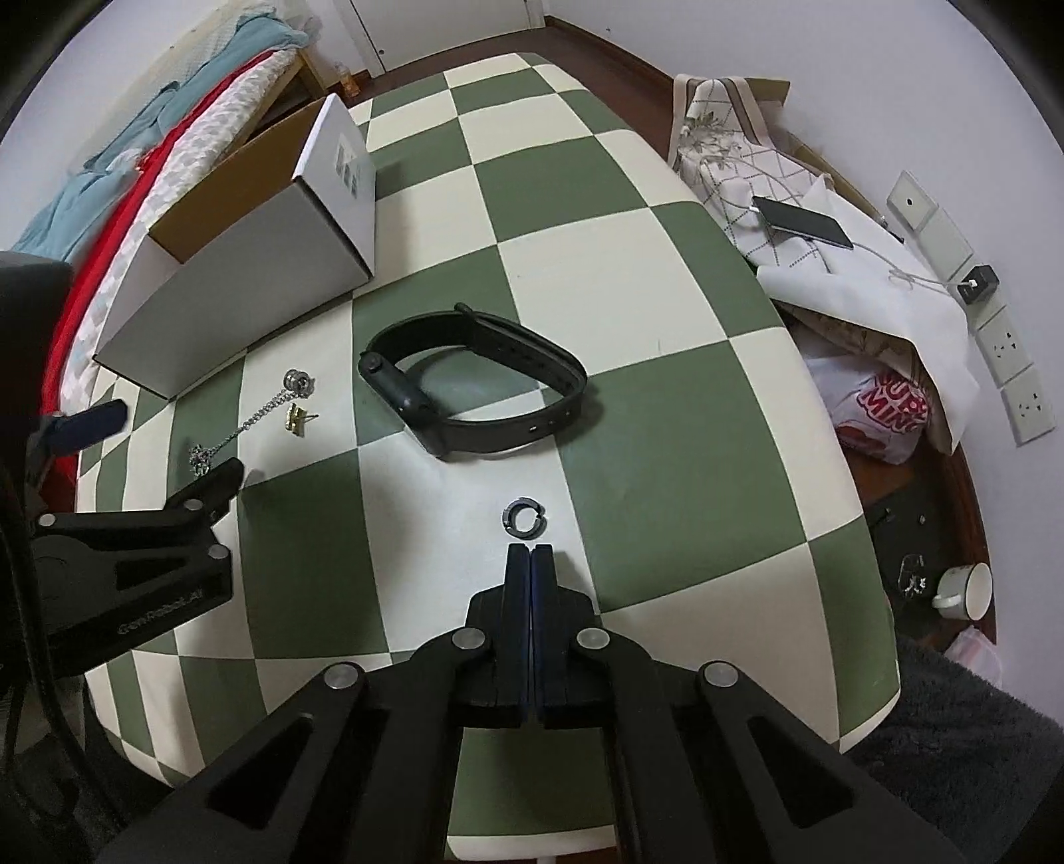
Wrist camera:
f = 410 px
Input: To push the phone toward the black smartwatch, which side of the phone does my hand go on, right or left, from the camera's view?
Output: Right
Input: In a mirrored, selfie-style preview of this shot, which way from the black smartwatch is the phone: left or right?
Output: Left
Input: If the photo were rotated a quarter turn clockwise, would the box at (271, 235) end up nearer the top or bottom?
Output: Top
